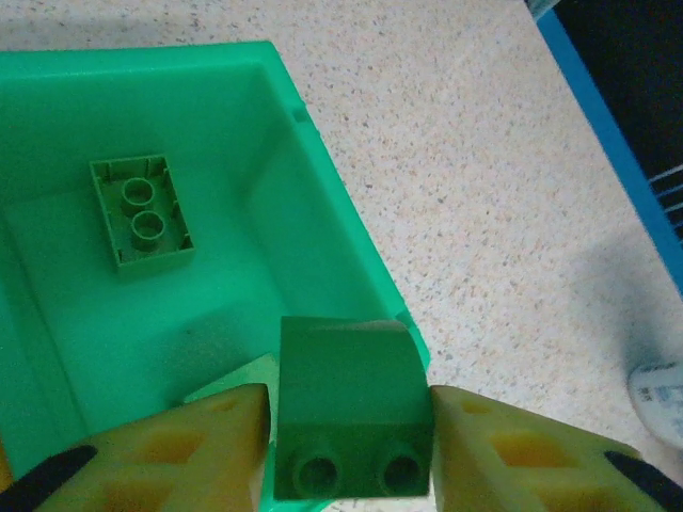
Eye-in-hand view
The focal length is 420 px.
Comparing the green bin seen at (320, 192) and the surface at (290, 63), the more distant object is the surface at (290, 63).
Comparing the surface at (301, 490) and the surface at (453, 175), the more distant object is the surface at (453, 175).
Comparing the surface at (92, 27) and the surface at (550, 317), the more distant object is the surface at (550, 317).
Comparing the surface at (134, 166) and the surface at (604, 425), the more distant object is the surface at (604, 425).
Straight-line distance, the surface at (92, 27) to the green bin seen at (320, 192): 16.9 cm.
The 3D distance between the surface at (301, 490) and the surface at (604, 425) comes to 30.4 cm.
